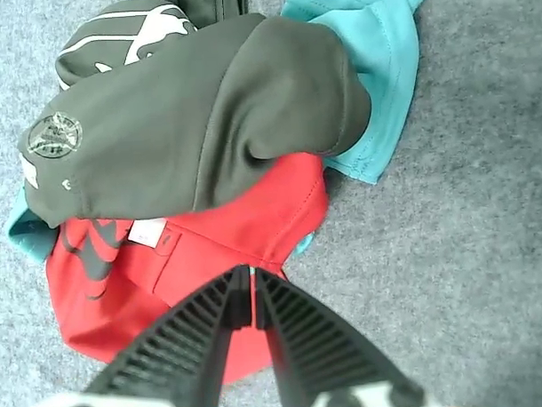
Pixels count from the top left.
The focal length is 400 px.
Operator: Say how far the surface at <400, 227> is from the surface at <131, 151>. Answer in a sentence.
Robot: The actual distance between the surface at <400, 227> and the surface at <131, 151> is close to 16.7 centimetres.
Operator: In three-dimensional space, how far apart are the surface at <306, 179> and the surface at <386, 23>? Answer in a sentence.
Robot: The segment joining the surface at <306, 179> and the surface at <386, 23> has a length of 9.6 centimetres.
Operator: depth from camera for the surface at <400, 227>
Answer in a sentence.
Robot: The surface at <400, 227> appears at a camera distance of 25.6 centimetres.
